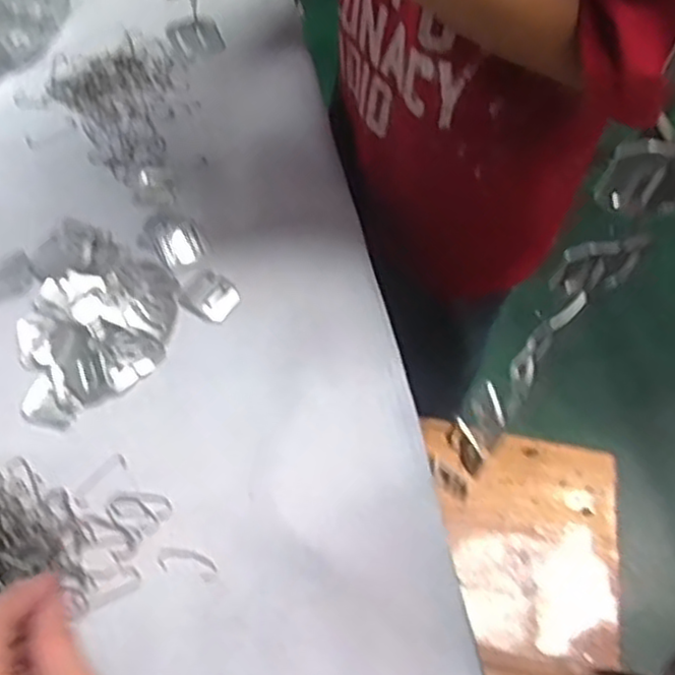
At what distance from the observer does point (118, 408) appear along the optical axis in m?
0.567

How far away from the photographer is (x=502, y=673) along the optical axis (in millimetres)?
649

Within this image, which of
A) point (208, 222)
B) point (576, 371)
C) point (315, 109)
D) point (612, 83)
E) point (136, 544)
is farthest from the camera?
point (576, 371)

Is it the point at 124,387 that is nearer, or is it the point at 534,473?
the point at 124,387

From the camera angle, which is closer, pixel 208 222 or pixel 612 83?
pixel 612 83

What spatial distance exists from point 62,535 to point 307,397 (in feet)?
0.645

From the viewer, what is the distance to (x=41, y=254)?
620 mm

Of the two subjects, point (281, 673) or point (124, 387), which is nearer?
point (281, 673)

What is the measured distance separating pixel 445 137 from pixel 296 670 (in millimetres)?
398

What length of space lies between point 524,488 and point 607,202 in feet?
1.613

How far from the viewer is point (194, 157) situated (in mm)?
705

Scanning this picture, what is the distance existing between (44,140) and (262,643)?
502 mm

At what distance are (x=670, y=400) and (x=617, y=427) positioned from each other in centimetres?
12.7

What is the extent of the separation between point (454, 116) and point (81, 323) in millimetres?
336

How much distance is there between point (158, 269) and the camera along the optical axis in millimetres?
632

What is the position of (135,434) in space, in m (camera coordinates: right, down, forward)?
(-0.149, 0.070, 0.556)

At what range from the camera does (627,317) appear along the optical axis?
153.9cm

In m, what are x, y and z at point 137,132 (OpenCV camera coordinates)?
(-0.199, -0.205, 0.718)

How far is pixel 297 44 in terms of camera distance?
0.791 m

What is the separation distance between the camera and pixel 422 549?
1.721 ft

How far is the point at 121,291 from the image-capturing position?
59.9cm

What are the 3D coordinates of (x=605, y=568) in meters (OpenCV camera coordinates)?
(0.249, 0.212, 0.697)

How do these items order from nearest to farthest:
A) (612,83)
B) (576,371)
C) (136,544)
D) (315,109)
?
(612,83) → (136,544) → (315,109) → (576,371)
